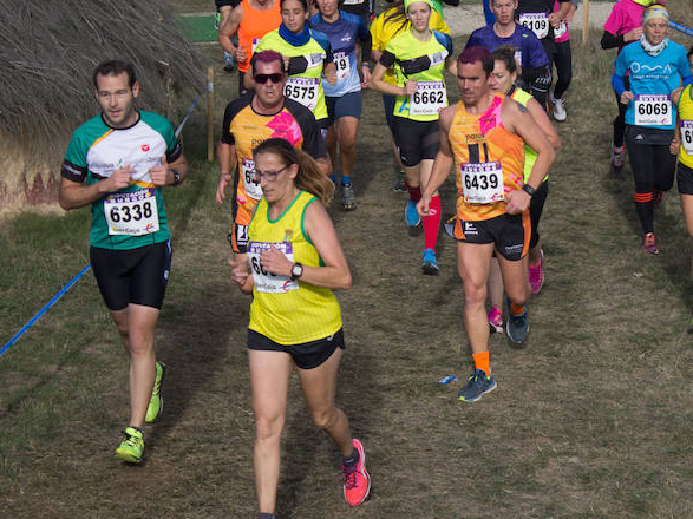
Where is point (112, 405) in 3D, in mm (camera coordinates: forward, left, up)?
(7881, 1454, -907)

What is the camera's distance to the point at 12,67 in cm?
1052

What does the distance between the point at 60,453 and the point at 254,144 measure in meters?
2.16

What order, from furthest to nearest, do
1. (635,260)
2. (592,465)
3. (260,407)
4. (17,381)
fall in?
(635,260)
(17,381)
(592,465)
(260,407)

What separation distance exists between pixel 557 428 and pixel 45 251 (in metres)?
4.99

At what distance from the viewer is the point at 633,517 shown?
6356 mm

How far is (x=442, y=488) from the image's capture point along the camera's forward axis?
6.73 meters

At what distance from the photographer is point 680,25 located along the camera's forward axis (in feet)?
54.6

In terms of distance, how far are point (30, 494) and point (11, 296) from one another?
3168mm

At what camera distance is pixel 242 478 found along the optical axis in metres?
6.92

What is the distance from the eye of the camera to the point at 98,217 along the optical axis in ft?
22.4

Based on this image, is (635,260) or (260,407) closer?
(260,407)

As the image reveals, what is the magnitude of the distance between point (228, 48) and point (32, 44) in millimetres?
1678

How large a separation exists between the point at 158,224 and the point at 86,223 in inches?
173

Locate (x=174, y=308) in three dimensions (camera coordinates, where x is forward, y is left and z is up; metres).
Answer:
(9.57, 1.31, -0.37)

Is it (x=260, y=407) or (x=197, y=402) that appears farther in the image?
(x=197, y=402)

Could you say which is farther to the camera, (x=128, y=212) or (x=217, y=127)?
(x=217, y=127)

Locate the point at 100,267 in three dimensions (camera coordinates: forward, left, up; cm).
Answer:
(690, 134, -4)

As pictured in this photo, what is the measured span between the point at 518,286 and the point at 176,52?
536cm

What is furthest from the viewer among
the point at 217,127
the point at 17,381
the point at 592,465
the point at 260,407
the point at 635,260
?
the point at 217,127

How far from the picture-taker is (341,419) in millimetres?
6335

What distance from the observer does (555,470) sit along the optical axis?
691 cm

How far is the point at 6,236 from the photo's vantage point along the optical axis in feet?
35.4
